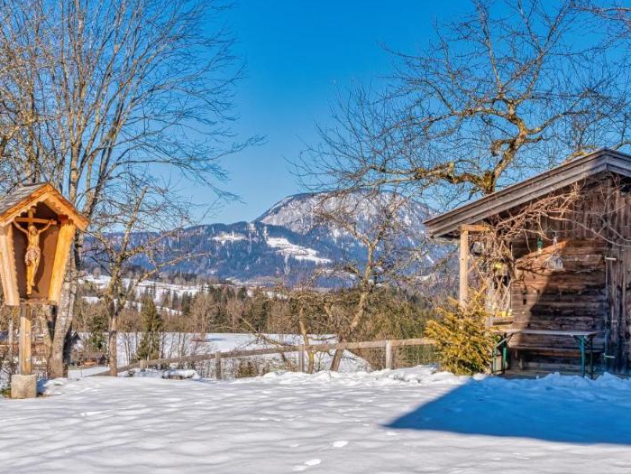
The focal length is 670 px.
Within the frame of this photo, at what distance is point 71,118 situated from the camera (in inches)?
574

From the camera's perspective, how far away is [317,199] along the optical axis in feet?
58.0

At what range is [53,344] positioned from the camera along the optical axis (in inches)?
510

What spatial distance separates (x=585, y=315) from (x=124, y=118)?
1071cm

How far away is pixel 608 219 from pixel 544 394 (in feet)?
16.5

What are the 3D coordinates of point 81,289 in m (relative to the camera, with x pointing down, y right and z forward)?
(1.46, -6.37, 18.60)

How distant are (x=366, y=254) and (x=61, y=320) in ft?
29.4

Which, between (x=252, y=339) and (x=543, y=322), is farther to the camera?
(x=252, y=339)

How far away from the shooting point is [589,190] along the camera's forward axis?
1192 centimetres

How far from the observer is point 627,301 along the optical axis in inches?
450

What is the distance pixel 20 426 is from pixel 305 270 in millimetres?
17099

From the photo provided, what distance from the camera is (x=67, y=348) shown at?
15.8m

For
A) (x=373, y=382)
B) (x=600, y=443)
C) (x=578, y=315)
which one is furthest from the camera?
(x=578, y=315)

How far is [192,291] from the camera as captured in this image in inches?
2353

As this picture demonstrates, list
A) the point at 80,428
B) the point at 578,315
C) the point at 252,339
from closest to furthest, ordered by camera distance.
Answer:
1. the point at 80,428
2. the point at 578,315
3. the point at 252,339

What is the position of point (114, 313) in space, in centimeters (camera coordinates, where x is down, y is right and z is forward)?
(203, -522, 1769)

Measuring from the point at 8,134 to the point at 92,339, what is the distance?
22.5m

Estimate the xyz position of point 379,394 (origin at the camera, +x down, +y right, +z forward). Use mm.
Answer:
(1971, 803, 8239)

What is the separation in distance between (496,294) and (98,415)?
27.5 feet

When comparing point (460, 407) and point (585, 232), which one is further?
point (585, 232)

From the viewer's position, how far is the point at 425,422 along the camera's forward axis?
6217 mm

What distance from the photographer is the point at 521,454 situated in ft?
15.9

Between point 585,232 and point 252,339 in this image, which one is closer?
point 585,232
